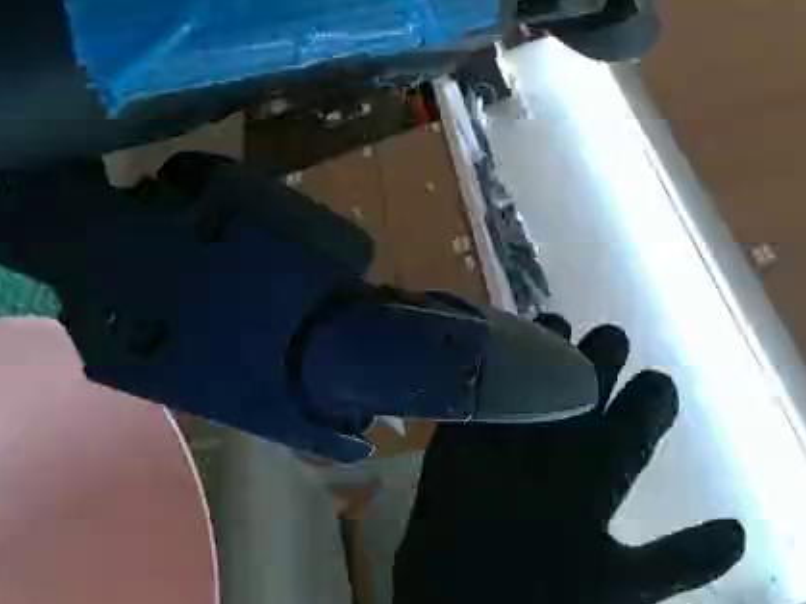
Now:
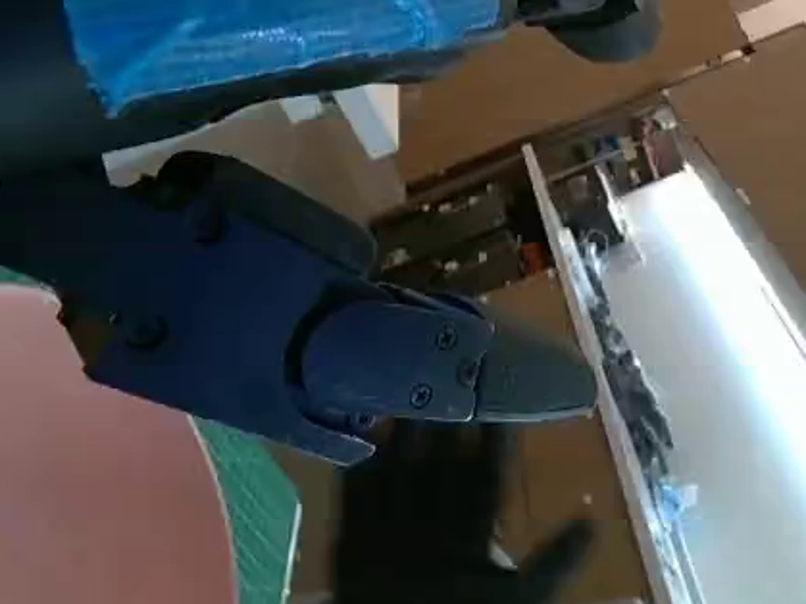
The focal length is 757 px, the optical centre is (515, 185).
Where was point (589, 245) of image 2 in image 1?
[476, 99]
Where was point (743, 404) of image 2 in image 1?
[618, 257]
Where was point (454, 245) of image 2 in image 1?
[337, 96]
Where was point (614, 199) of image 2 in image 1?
[503, 52]
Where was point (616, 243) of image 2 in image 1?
[503, 97]
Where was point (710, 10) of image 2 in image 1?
out of view
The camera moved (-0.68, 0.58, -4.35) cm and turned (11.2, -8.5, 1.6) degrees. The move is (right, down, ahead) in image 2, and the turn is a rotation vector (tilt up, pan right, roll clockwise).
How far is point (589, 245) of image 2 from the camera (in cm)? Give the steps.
In image 1: (476, 99)
Lens distortion: small
Without the rotation = (476, 99) rotated by (-11.2, 8.5, -1.6) degrees = (589, 247)
Shift in y = 247 - 245 = 2 px, too small to triangulate
Estimated depth ~ 306.1 cm
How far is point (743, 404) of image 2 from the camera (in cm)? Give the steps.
In image 1: (618, 257)
Lens distortion: small
Without the rotation = (618, 257) rotated by (-11.2, 8.5, -1.6) degrees = (747, 412)
Shift in y = 412 - 404 = 8 px, too small to triangulate
Estimated depth ~ 228.0 cm
